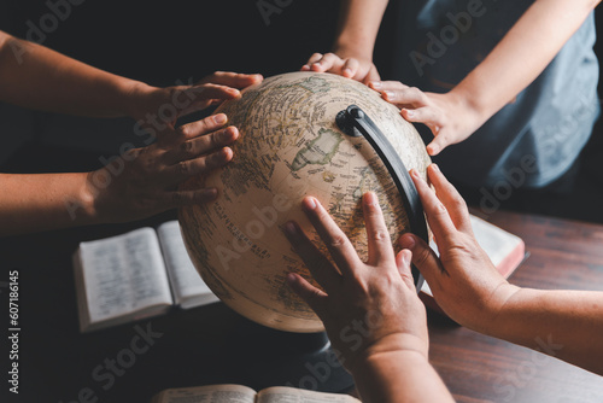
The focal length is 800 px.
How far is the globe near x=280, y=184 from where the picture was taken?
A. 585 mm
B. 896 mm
B

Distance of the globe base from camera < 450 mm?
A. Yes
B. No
B

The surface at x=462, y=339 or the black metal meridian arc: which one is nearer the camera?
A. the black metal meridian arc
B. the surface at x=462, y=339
A

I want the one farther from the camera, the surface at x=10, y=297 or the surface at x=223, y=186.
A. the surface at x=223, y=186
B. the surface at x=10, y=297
B

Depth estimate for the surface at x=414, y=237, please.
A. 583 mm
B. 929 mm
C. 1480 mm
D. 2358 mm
B

